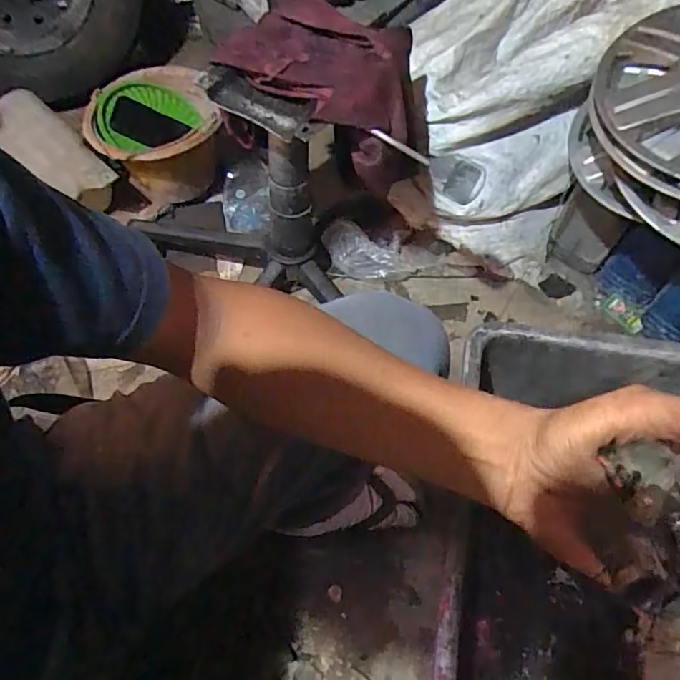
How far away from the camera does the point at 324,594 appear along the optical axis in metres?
0.764

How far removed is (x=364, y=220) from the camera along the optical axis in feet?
3.454

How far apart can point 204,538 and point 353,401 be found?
0.260 m

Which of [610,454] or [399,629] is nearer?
[610,454]

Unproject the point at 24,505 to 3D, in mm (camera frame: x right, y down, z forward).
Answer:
(-268, 141, 461)

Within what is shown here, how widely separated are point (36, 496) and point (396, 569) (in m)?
0.497

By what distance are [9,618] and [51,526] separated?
71 millimetres

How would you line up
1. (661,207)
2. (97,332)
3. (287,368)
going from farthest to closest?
(661,207) > (287,368) > (97,332)

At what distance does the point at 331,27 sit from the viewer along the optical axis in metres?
0.694

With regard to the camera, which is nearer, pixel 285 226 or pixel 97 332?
pixel 97 332

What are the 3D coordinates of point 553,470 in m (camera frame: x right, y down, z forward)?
(0.105, 0.064, 0.267)

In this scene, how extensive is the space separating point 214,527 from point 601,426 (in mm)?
369

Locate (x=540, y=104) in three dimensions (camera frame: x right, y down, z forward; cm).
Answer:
(30.3, -35.7, 82.0)

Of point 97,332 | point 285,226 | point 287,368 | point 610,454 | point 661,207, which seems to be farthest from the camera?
point 285,226

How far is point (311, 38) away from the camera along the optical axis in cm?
69.2

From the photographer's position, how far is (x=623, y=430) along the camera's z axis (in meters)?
0.242

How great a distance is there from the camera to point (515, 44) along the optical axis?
880 mm

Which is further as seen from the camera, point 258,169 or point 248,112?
point 258,169

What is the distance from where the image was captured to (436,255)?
1.015 metres

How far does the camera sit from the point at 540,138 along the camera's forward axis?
2.977 ft

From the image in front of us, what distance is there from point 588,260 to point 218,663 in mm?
882

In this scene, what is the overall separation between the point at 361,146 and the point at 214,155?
18.72 inches

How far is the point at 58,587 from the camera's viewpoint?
44.6cm
